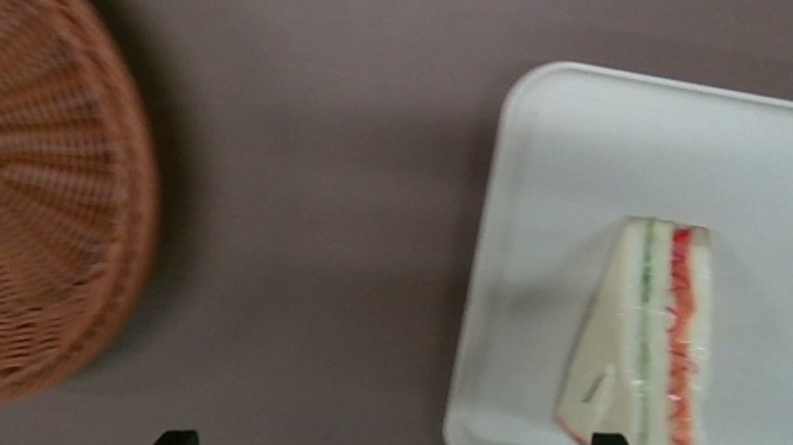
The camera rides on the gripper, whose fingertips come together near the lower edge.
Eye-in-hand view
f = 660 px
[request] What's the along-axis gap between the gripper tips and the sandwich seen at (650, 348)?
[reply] Projected onto the approach axis, the distance from the fingertips to the sandwich seen at (650, 348) comes to 17.6 centimeters.
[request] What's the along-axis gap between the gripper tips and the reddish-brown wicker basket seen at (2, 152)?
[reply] Projected onto the approach axis, the distance from the fingertips to the reddish-brown wicker basket seen at (2, 152) comes to 22.7 centimeters.
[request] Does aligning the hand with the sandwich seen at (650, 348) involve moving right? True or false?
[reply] True
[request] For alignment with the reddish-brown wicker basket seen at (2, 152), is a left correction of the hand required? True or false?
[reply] True
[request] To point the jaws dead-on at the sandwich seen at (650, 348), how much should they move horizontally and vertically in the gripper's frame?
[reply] To line the gripper up with the sandwich seen at (650, 348) in its own frame, it should move 11.8 centimeters to the right and 4.0 centimeters down.
